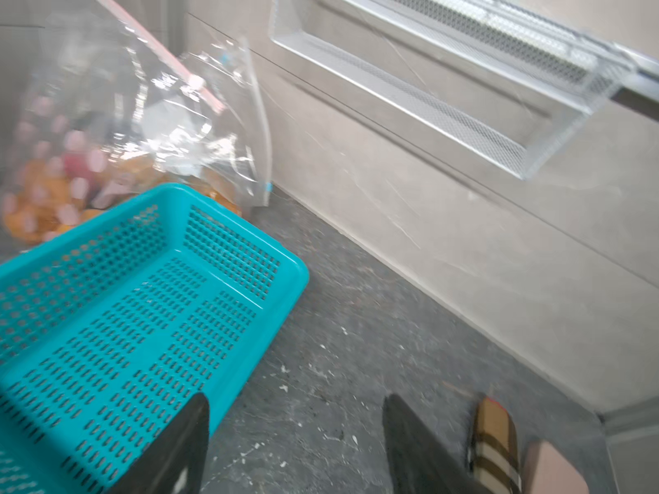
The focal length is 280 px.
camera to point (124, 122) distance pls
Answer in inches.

15.3 in

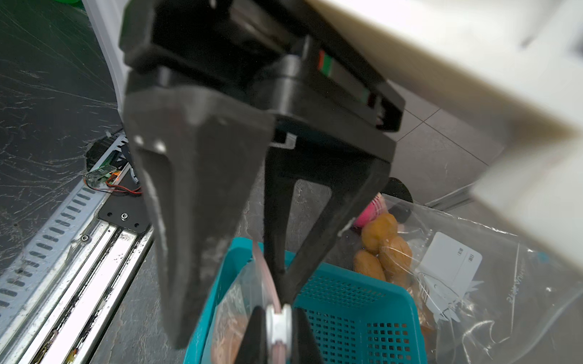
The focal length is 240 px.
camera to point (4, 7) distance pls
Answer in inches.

16.3 in

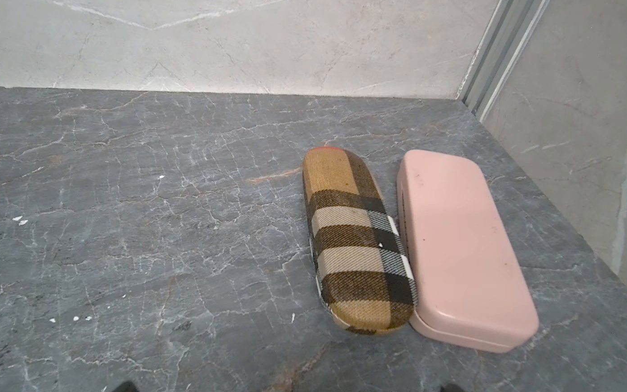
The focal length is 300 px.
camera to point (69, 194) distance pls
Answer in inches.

9.7 in

